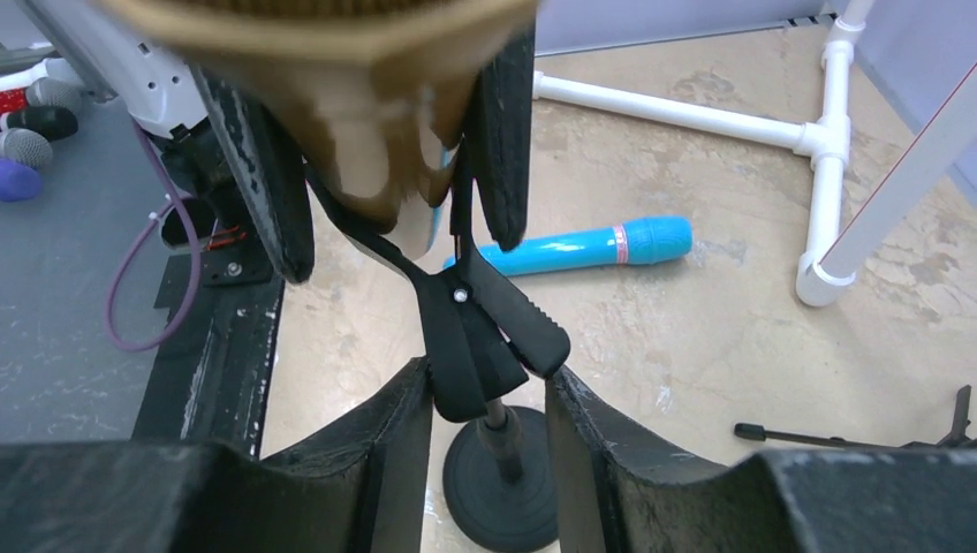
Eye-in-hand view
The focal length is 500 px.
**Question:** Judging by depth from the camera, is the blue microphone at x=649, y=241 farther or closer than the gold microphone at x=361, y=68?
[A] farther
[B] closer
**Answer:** [A]

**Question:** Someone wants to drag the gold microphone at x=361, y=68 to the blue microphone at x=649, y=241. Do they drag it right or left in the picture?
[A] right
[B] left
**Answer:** [A]

